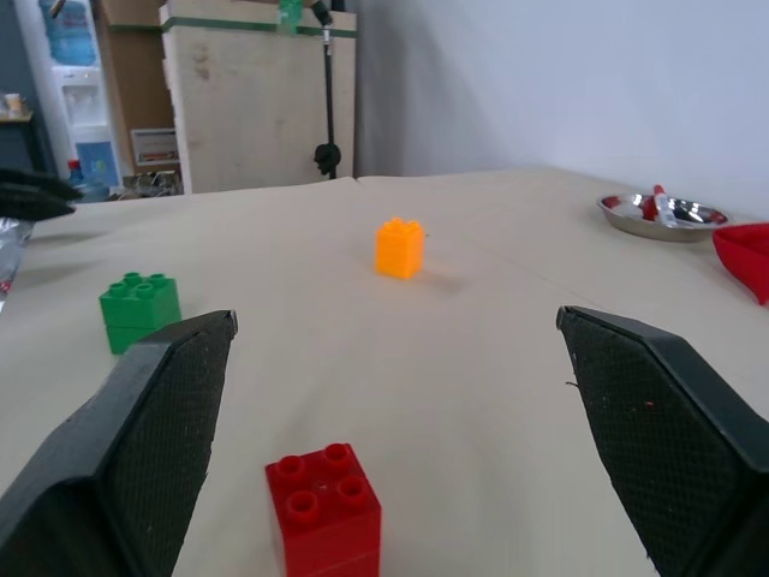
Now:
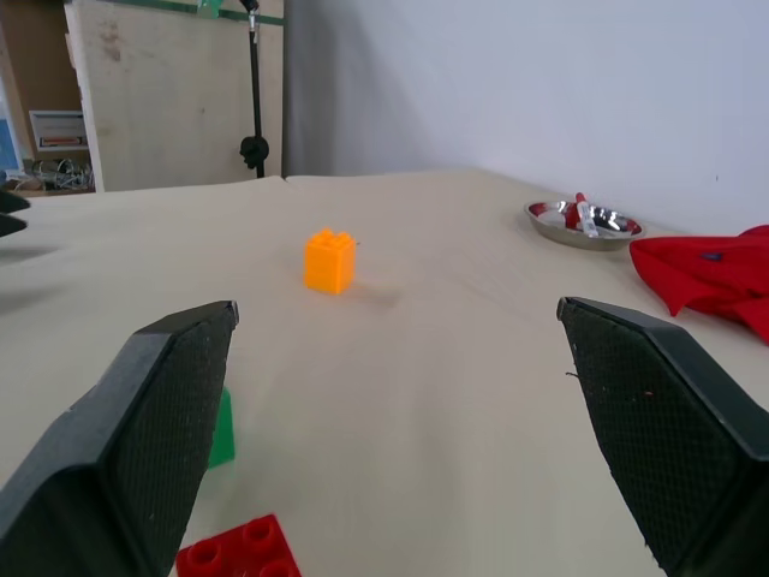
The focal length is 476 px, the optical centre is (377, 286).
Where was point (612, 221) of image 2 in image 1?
[694, 213]
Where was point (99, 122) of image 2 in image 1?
[189, 136]
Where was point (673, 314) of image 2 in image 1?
[762, 303]
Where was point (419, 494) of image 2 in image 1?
[483, 452]
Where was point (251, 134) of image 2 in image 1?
[325, 141]
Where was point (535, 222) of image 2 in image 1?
[608, 215]
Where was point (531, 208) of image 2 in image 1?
[604, 201]
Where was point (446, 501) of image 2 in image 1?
[508, 459]
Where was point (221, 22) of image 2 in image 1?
[298, 38]
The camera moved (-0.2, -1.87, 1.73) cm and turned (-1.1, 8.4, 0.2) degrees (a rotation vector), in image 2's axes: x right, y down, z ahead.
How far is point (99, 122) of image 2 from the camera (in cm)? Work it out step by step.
Same point in image 1: (189, 136)
Lens distortion: small
Without the rotation = (189, 136) rotated by (1.1, -8.4, -0.2) degrees = (101, 115)
Parallax in y = 115 - 122 = -7 px, too small to triangulate
Depth ≈ 96.8 cm
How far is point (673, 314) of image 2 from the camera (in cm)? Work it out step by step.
Same point in image 1: (762, 303)
Lens distortion: small
Without the rotation = (762, 303) rotated by (1.1, -8.4, -0.2) degrees = (658, 292)
Parallax in y = 292 - 314 = -22 px
Pixels from centre = 292 - 286 = 6 px
Depth = (focal length * move down - pixels from centre * move ahead) / parallax = (476 * (-1.87) - 6 * 1.73) / (-22) = (-890.12 - 10.38) / (-22) = -900.5 / (-22) = 40.9 cm
